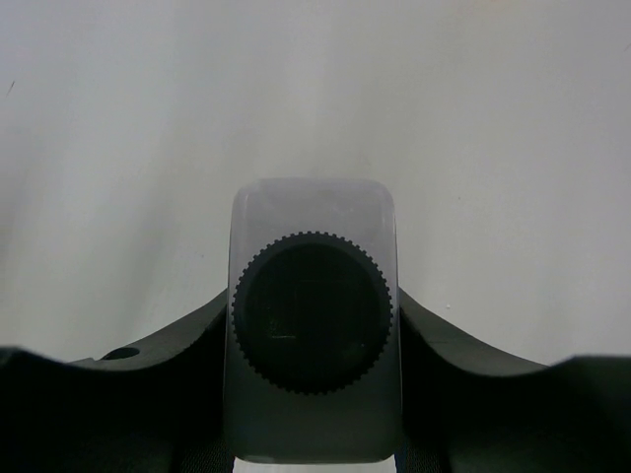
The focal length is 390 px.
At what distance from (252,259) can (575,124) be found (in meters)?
0.30

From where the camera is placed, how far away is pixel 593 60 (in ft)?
1.00

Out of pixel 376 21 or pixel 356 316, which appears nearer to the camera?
pixel 356 316

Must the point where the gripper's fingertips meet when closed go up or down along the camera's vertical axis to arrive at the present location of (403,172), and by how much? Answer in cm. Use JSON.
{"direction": "up", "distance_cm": 6.5}

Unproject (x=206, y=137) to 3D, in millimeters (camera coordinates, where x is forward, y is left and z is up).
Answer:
(286, 84, 76)

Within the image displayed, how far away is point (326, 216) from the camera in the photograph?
0.10 meters

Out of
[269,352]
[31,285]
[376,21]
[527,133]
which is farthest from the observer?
[376,21]

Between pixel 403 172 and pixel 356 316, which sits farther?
pixel 403 172

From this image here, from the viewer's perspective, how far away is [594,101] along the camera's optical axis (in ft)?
0.97

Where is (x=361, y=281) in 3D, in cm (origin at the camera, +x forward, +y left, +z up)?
(8.9, -1.0, -1.0)

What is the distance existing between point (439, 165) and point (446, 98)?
5.6 centimetres

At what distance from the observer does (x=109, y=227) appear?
271 mm

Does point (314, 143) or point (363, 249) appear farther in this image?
point (314, 143)

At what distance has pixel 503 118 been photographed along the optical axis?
0.29 metres

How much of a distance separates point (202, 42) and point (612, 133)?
32.6 cm

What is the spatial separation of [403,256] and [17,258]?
10.61 inches

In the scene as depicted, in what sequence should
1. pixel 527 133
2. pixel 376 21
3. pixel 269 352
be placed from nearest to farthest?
pixel 269 352, pixel 527 133, pixel 376 21

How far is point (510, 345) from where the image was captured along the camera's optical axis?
0.840 feet

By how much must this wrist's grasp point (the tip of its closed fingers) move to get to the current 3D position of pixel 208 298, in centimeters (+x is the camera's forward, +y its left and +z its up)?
(11.2, 7.4, -2.3)

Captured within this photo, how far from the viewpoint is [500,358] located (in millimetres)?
74

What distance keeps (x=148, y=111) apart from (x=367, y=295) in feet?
0.89

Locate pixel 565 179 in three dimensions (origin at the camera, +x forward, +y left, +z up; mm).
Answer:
(282, -181, 44)

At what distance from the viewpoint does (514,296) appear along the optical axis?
10.36 inches

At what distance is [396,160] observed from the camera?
0.931ft

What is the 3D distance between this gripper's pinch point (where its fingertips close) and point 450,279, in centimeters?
14.8

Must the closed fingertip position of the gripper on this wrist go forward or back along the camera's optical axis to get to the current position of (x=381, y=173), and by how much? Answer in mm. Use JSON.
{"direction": "forward", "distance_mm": 132}

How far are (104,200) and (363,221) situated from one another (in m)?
0.24
